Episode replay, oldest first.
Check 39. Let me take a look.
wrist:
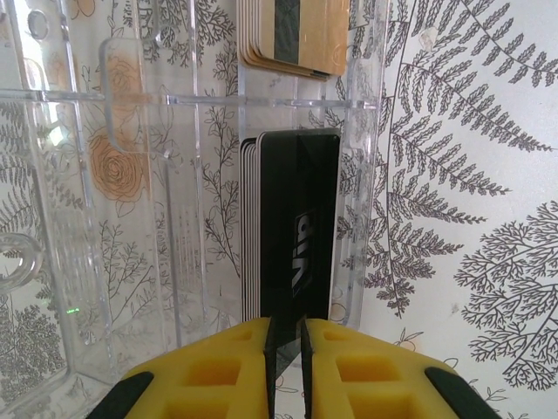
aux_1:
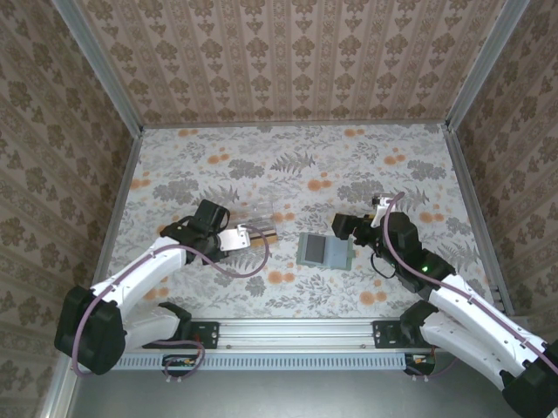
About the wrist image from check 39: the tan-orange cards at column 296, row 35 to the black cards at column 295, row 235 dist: 59 millimeters
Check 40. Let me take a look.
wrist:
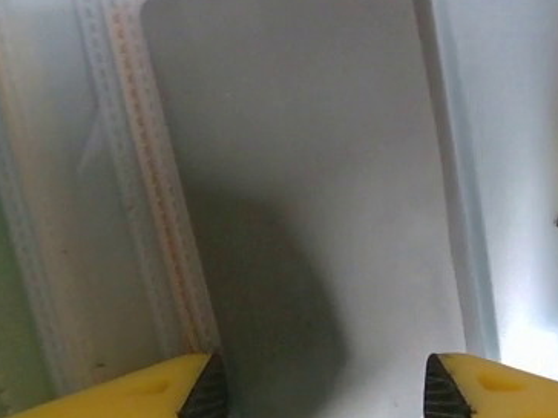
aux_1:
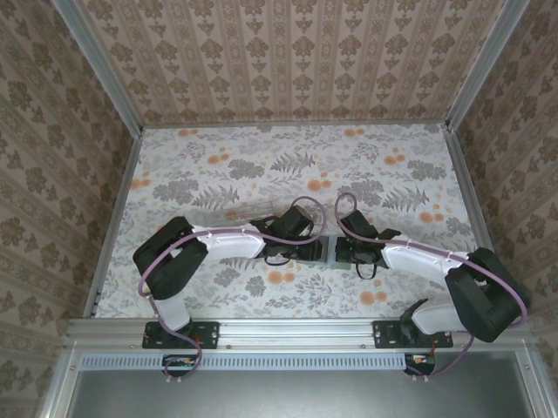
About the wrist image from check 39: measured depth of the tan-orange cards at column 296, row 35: 94 millimeters
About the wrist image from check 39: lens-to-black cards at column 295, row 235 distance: 110 millimeters
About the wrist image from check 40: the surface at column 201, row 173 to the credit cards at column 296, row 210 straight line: 18 millimeters
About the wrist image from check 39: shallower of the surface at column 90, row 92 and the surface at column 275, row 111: The surface at column 275, row 111
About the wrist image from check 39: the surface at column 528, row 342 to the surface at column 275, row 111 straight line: 134 millimeters
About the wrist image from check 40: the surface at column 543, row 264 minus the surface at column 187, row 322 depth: 30 millimeters
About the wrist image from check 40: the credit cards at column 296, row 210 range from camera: 104 millimeters
